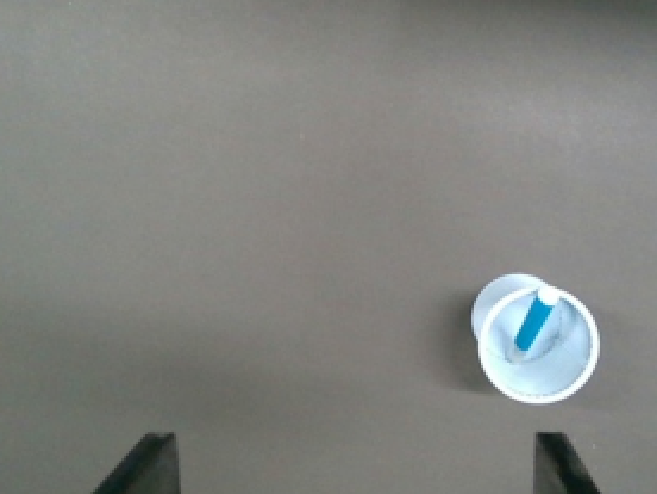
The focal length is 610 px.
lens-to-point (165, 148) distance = 0.564 meters
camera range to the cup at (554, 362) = 0.502 meters
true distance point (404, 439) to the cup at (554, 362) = 0.157 meters
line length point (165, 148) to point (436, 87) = 0.249 meters
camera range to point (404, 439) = 0.564 meters
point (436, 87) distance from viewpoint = 0.529 meters
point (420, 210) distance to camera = 0.541 meters
